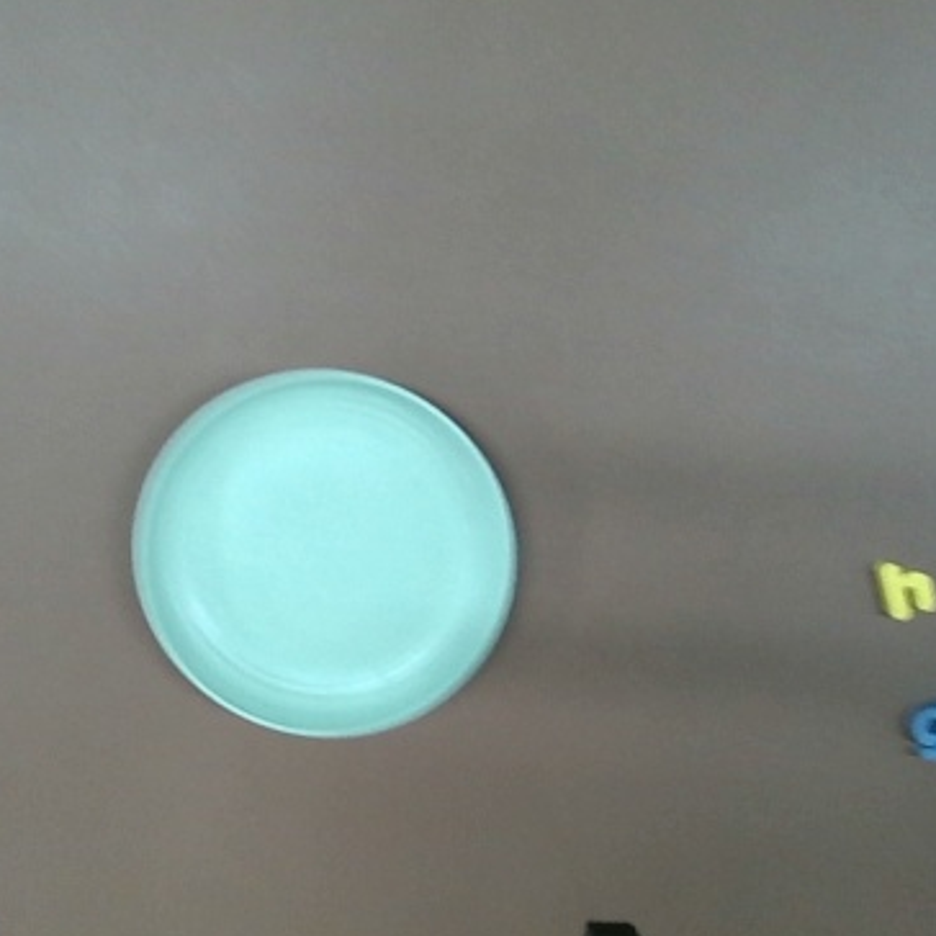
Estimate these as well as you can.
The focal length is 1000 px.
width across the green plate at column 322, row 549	20.2 cm.
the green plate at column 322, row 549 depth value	54.8 cm.
